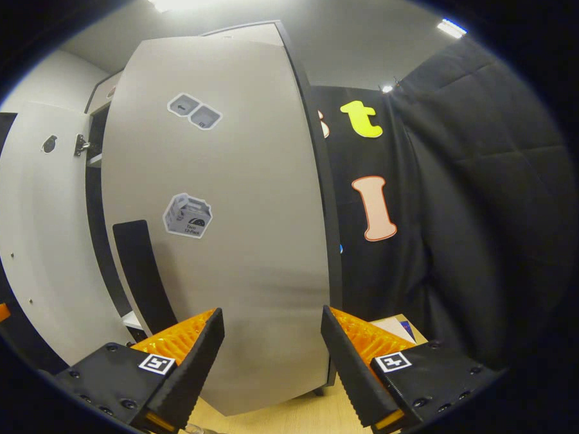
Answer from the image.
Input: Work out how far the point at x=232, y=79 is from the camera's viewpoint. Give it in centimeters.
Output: 23.6
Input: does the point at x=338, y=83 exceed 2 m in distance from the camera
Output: no
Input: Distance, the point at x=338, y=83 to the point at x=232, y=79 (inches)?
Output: 41.9
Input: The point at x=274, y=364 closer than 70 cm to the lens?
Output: yes
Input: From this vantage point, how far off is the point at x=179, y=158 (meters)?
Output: 0.237
